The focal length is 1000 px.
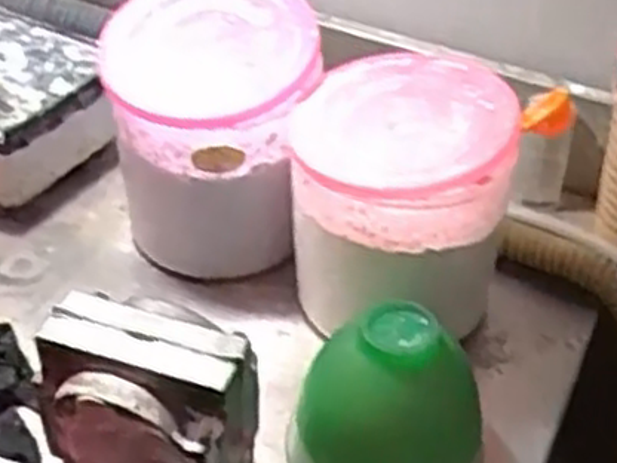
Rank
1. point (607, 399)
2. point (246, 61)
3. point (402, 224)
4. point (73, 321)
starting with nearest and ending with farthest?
point (73, 321)
point (402, 224)
point (246, 61)
point (607, 399)

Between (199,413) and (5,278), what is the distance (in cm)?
29.1

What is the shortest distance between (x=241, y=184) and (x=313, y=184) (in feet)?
0.290

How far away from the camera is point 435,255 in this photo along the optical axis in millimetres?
656

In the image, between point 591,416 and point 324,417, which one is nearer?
point 324,417

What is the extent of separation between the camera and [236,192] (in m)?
0.728

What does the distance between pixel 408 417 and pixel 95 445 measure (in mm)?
182

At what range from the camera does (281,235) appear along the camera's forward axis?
759 mm

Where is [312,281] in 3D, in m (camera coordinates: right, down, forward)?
(0.003, 0.035, 0.720)

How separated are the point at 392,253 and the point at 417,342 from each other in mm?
78

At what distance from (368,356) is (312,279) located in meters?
0.127

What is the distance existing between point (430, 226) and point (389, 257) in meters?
0.043

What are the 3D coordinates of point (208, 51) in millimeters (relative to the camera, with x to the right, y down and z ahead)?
(-73, -132, 736)

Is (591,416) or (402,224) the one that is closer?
(402,224)

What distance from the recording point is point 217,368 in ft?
1.799

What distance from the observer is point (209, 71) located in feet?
2.432

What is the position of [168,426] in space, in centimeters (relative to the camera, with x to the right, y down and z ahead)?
(-7.4, 10.4, 54.9)

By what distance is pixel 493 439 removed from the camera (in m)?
0.676

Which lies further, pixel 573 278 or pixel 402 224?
pixel 573 278

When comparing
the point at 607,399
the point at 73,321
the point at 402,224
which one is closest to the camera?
the point at 73,321

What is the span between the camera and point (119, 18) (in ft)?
2.669

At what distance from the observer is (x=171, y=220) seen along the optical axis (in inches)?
30.08

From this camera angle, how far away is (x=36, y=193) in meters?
0.842
